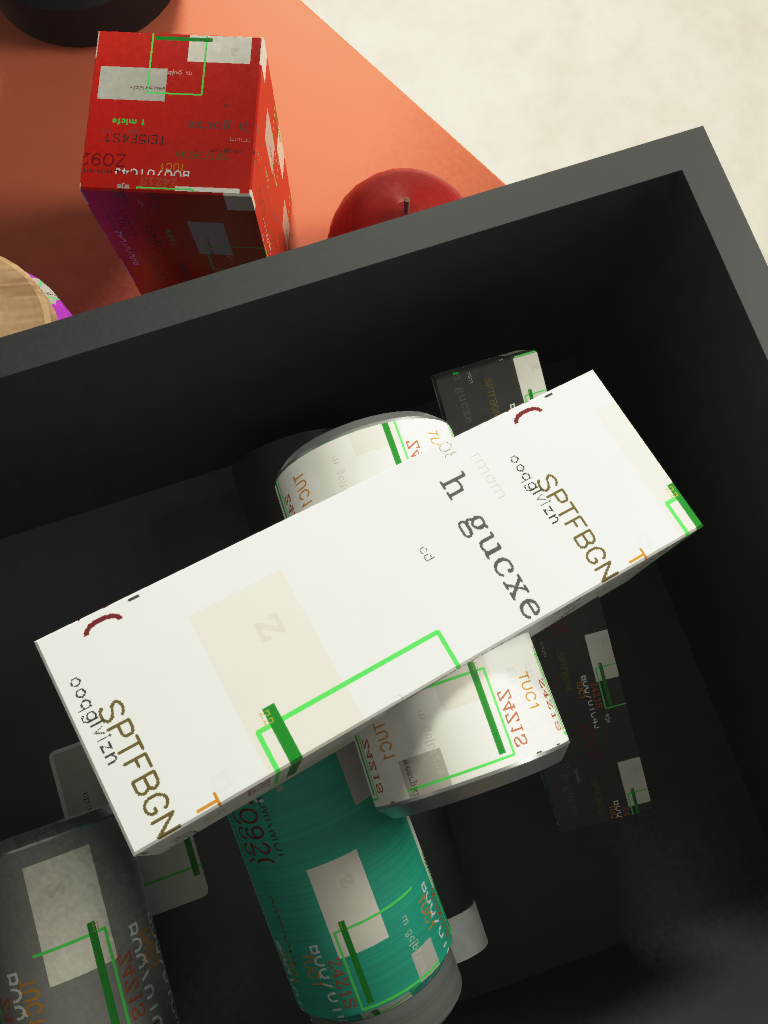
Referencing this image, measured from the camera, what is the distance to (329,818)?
30.4 centimetres

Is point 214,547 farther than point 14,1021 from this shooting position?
Yes

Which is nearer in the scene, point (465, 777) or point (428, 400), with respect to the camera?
point (465, 777)

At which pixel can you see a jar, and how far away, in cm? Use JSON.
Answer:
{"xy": [348, 899], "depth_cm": 30.4}

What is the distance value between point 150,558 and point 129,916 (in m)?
0.163

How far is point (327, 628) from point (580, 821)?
155 mm

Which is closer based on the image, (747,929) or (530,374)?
(530,374)

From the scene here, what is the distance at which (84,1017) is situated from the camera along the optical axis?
1.091ft

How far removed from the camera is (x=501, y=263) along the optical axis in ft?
1.046

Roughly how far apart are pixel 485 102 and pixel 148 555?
38.43 inches

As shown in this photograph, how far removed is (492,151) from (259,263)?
98.4 centimetres

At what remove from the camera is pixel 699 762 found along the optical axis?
0.417 metres

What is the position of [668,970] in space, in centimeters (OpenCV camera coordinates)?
(11.5, 18.6, 35.4)

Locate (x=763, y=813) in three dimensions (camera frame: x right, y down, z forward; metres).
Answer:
(0.176, 0.140, 0.404)

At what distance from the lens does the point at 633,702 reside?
1.385 ft

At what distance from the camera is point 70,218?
475 millimetres

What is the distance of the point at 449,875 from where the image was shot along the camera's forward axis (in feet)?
1.198

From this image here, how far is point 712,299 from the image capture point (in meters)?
0.302
